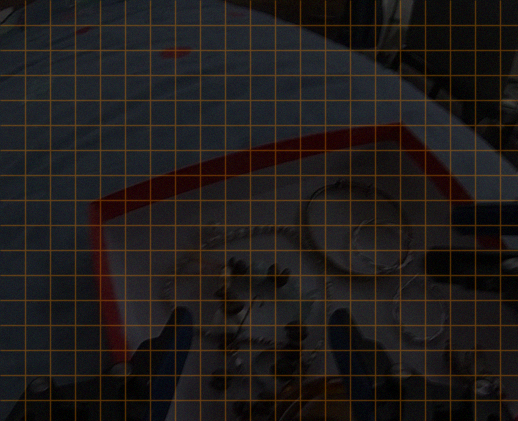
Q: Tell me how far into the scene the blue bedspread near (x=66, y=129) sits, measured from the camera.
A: It's 8.6 inches away.
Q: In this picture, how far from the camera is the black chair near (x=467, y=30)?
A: Depth: 22.7 inches.
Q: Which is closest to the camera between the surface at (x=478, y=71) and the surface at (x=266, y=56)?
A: The surface at (x=266, y=56) is closest.
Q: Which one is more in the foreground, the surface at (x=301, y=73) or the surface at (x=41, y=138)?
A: The surface at (x=41, y=138), it seems.
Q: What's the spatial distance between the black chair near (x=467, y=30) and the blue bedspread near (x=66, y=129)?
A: Around 39.1 inches.
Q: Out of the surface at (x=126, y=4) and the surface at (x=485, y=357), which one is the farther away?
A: The surface at (x=126, y=4) is deeper.
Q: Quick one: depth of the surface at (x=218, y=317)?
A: 5.1 inches, roughly.
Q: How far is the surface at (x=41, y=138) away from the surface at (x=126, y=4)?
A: About 31.0 inches, straight-line.
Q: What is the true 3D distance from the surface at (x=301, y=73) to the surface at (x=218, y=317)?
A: Straight line: 10.8 inches.
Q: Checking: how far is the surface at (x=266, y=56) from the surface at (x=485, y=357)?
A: Roughly 14.8 inches.
